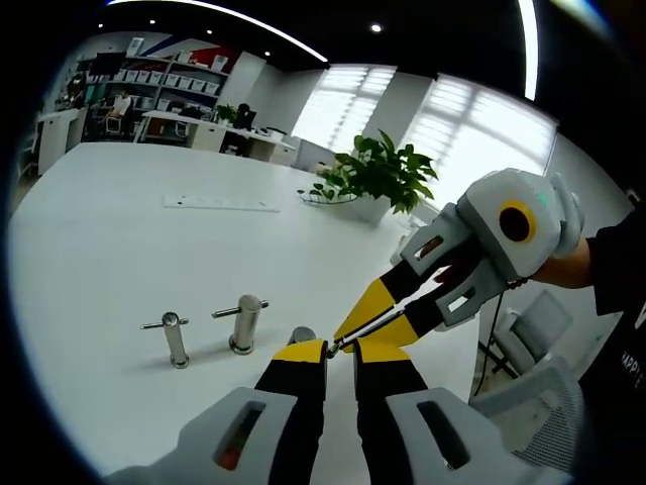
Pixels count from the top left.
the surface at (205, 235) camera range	307 mm
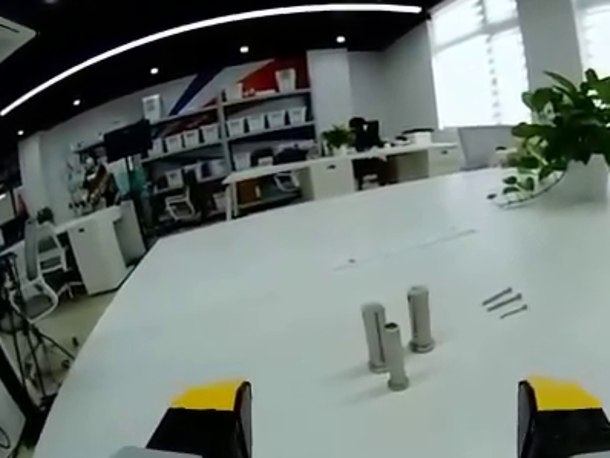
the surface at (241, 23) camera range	4380 mm
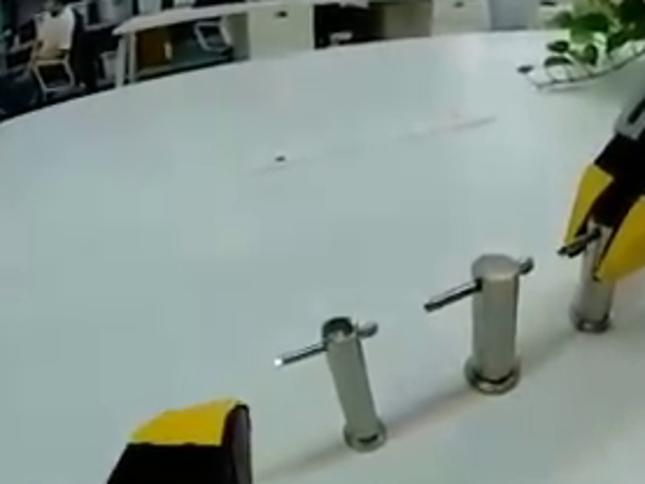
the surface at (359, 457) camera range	197 mm
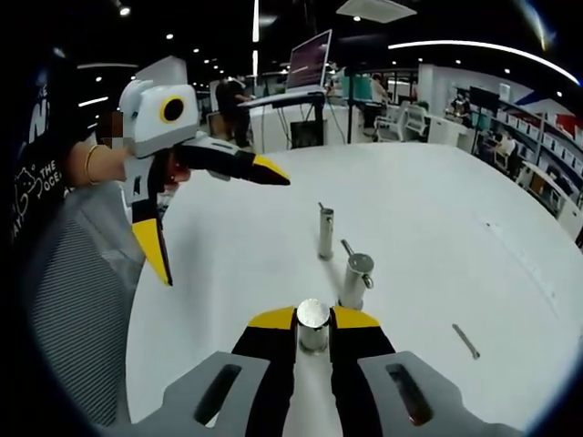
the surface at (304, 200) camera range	322 mm
